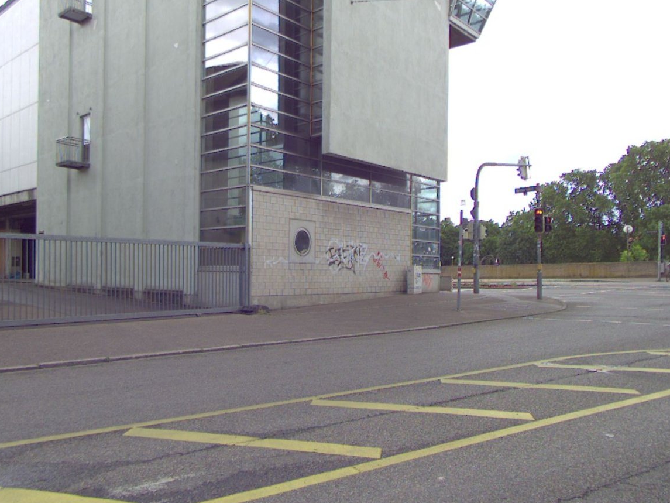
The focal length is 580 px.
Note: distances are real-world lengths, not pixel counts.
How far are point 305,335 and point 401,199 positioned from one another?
45.5 ft

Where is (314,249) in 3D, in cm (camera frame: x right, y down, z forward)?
(-75, -6, 1999)

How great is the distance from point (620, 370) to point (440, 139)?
1781 centimetres

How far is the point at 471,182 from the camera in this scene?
90.7 ft

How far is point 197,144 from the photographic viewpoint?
61.6 feet

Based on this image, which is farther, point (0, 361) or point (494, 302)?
point (494, 302)

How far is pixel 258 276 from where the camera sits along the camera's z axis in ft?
58.3

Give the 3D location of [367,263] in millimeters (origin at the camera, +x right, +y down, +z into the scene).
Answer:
(1181, 447, 22542)

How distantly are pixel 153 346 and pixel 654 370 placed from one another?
7.52 metres

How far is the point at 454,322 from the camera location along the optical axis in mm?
14487

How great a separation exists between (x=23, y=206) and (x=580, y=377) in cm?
3614

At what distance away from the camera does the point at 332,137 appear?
62.4ft

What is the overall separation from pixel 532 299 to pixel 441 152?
7.50 m

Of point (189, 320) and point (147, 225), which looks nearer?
point (189, 320)

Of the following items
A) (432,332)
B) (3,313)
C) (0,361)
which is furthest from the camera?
(3,313)

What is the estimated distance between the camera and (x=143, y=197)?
20.5 metres

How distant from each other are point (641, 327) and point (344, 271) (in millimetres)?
10518

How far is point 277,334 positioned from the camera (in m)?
11.8

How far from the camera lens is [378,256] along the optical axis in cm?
2317

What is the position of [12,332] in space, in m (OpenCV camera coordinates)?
(-6.29, 1.52, 10.48)

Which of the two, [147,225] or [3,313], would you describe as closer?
[3,313]

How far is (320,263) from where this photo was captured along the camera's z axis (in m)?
20.3

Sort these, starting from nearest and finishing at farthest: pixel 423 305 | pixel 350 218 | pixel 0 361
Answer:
pixel 0 361 → pixel 423 305 → pixel 350 218
